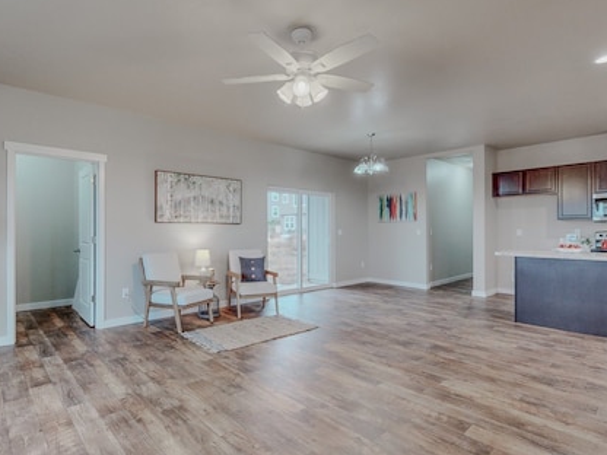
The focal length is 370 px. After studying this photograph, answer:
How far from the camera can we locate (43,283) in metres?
5.31

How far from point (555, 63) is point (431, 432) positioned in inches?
130

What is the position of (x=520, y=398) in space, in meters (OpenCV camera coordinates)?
(1.54, 1.23, 2.71)

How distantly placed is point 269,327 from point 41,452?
2.73 metres

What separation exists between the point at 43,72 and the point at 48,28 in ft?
2.98

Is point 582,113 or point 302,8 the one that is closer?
point 302,8

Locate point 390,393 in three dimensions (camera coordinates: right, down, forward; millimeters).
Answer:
(636, 1232, 2764)

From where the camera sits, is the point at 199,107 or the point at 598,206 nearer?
the point at 199,107

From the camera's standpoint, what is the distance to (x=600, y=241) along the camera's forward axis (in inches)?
229

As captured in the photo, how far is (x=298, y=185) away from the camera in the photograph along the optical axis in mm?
6805

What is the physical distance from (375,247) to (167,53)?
20.1 feet

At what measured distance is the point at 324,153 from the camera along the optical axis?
7.20 m

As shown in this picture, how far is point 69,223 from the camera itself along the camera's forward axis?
5.61 metres

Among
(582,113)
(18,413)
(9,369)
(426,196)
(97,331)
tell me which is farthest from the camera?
(426,196)

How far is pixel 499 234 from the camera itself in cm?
707

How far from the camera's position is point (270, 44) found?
2.27 metres

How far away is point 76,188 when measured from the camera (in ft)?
18.1

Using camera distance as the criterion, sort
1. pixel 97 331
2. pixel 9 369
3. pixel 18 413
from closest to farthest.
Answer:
1. pixel 18 413
2. pixel 9 369
3. pixel 97 331

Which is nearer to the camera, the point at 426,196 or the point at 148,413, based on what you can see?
the point at 148,413

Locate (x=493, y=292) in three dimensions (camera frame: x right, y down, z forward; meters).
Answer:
(3.43, 1.18, 6.86)

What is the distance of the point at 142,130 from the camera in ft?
15.3

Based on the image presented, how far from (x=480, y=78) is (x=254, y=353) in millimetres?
3492

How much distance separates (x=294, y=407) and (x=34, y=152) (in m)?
3.73
